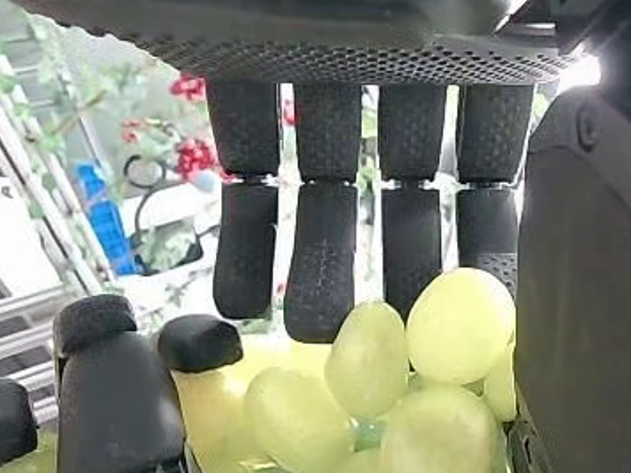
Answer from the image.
The range from the camera to pixel (419, 349) is 10.4 cm.
Pixel (571, 185) lies at roughly 6.3 cm from the camera.
The z-distance from the camera to pixel (300, 291) is 14.3 cm.
Pixel (426, 364) and pixel (300, 291) are 4.8 cm apart.
The z-distance from the camera to pixel (626, 346) is 5.9 cm.
The range from the camera to pixel (300, 38) is 6.8 cm.
Pixel (608, 117) is at a depth of 5.5 cm.
The z-distance from the camera to pixel (426, 364) is 10.3 cm.
